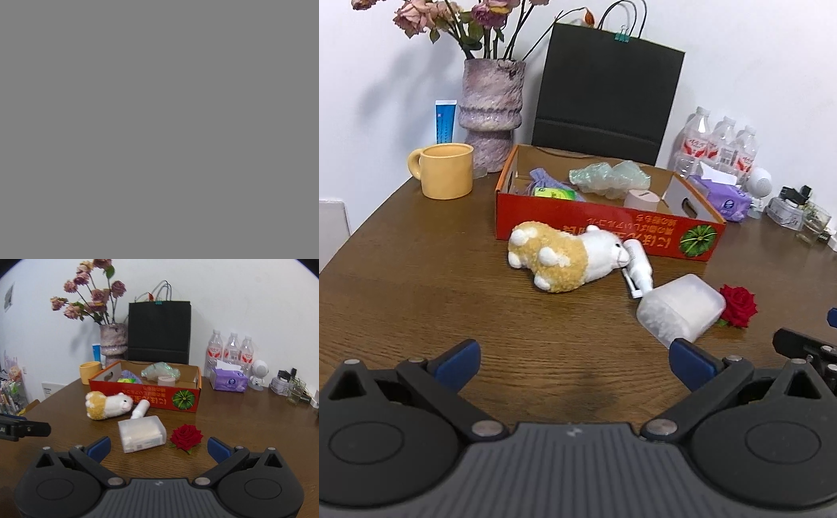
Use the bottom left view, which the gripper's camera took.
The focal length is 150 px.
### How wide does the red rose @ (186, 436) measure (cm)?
5.7 centimeters

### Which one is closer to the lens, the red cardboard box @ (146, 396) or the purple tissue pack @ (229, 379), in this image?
the red cardboard box

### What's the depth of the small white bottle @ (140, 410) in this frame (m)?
0.357 meters

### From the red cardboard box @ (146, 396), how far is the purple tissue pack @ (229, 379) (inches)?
12.5 inches

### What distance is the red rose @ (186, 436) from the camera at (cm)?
27.5 centimeters

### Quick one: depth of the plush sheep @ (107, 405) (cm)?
34.2 centimeters

